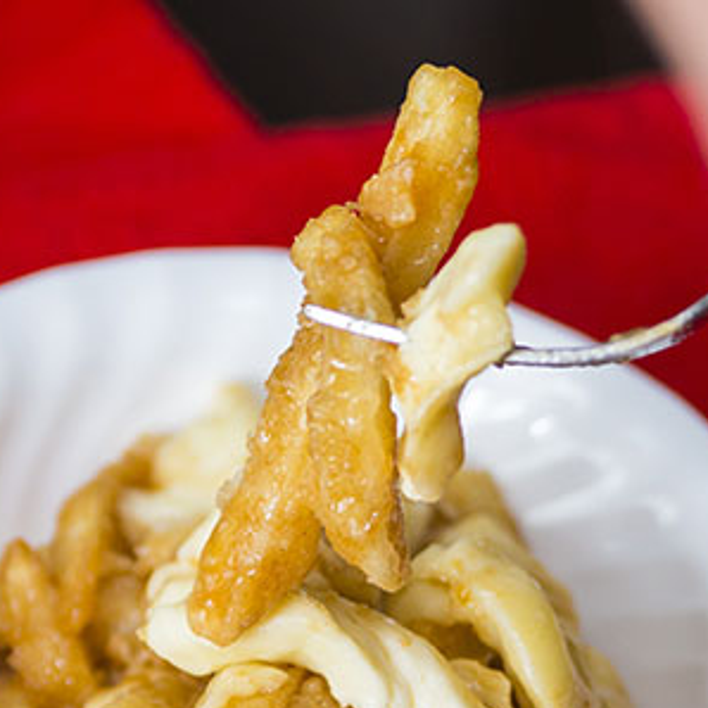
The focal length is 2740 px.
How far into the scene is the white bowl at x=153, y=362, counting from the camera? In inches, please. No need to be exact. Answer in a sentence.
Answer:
From the lens, the white bowl at x=153, y=362 is about 21in away.
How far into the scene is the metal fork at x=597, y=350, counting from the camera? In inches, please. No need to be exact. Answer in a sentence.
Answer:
From the lens, the metal fork at x=597, y=350 is about 17in away.
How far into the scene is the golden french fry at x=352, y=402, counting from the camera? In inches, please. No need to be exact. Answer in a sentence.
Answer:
From the lens, the golden french fry at x=352, y=402 is about 17in away.
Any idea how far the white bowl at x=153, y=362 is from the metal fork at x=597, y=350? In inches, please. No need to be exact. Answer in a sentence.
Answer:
Going straight from the white bowl at x=153, y=362 to the metal fork at x=597, y=350 covers 6in.
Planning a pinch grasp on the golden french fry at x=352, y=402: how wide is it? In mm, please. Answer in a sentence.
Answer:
To fit around the golden french fry at x=352, y=402, the fingers should spread 12mm.
